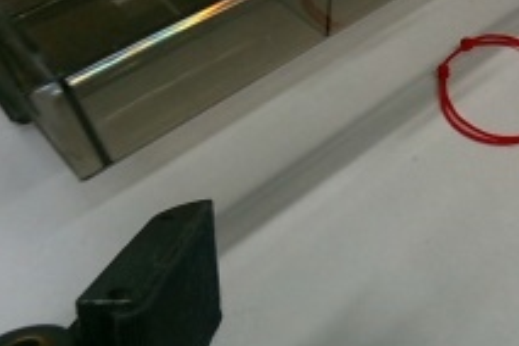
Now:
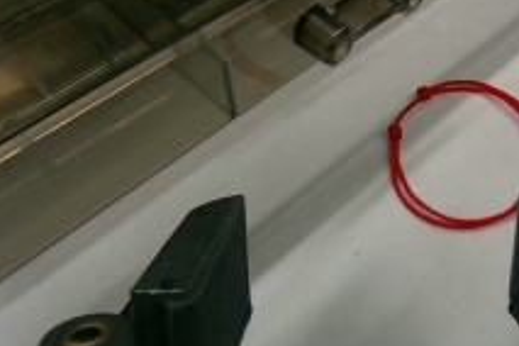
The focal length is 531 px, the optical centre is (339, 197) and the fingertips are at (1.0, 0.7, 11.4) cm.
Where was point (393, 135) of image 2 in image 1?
[442, 73]
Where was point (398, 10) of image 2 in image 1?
out of view
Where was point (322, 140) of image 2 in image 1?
[383, 76]
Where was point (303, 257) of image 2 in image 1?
[371, 159]
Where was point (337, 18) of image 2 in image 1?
out of view
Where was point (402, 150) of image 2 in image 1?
[449, 86]
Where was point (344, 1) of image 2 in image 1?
out of view
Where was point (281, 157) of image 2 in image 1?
[349, 87]
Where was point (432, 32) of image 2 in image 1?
[472, 0]
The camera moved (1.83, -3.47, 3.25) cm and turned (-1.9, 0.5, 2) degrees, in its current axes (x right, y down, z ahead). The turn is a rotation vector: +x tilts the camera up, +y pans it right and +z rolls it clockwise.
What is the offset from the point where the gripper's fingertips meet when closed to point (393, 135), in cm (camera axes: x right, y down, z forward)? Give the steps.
Same point in image 1: (442, 73)
Lens distortion: small
Corrected for the turn = (442, 73) rotated by (1.9, -0.5, -2) degrees = (433, 51)
Disparity in y = 51 − 135 = -84 px
Pixels from centre = 51 − 197 = -146 px
Depth = (focal length × move down − pixels from centre × move ahead) / disparity = (531 × (-3.47) − (-146) × 3.25) / (-84) = (-1842.57 − (-474.5)) / (-84) = -1368.07 / (-84) = 16.3 cm
Right of the camera = (x − centre x) × depth / focal length = (393 − 339) × 16.3 / 531 = 1.7 cm
Down from the camera = (y − centre y) × depth / focal length = (135 − 197) × 16.3 / 531 = -1.9 cm
Offset = (right, down, depth) − fingertips = (1.7, -1.9, 16.3) − (1.0, 0.7, 11.4) = (0.7, -2.6, 4.9) cm
Between the fingers? no
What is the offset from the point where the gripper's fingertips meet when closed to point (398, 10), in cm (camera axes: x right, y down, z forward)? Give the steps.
Same point in image 1: out of view, so can't triangulate
Depth ≈ 12.8 cm
Right of the camera = (x − centre x) × depth / focal length = (398 − 339) × 12.8 / 531 = 1.4 cm
Down from the camera = (y − centre y) × depth / focal length = (10 − 197) × 12.8 / 531 = -4.5 cm
Offset = (right, down, depth) − fingertips = (1.4, -4.5, 12.8) − (1.0, 0.7, 11.4) = (0.4, -5.2, 1.4) cm
Between the fingers? no
